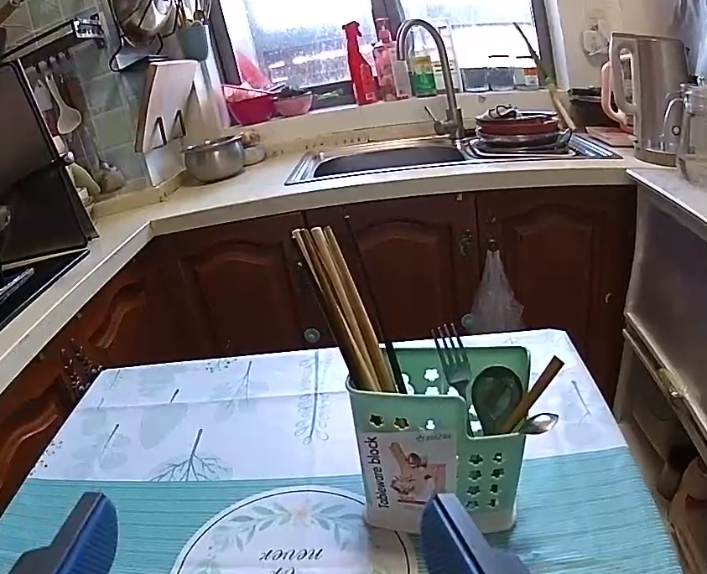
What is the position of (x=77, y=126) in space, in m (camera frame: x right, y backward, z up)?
(-0.703, -1.182, 0.455)

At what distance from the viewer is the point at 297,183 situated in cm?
123.8

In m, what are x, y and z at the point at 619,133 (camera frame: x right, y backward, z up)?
(0.824, -1.391, 0.491)

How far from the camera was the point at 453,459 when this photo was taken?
37.9cm

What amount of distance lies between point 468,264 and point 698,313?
55.5cm

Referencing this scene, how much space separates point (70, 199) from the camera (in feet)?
3.28

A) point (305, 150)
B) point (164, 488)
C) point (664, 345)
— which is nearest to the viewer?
point (164, 488)

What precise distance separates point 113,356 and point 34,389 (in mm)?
260

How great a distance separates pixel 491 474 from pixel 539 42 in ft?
5.89

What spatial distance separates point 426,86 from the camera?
1.66 metres

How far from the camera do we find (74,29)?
99.2 cm

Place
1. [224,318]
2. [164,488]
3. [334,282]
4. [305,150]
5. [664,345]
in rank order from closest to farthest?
[334,282] → [164,488] → [664,345] → [224,318] → [305,150]

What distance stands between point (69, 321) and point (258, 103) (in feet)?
3.58

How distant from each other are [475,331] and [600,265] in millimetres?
382

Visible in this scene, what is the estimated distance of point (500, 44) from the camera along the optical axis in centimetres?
168.6

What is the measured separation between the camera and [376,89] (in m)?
1.68

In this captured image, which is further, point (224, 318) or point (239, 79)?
point (239, 79)

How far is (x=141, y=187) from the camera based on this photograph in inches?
51.27

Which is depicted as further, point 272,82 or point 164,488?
point 272,82

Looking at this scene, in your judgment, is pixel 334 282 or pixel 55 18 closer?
pixel 334 282

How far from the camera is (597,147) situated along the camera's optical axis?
4.295ft

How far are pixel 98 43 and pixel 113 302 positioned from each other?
717 mm

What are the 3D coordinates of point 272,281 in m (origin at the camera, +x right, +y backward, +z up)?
(-0.191, -1.222, 0.013)
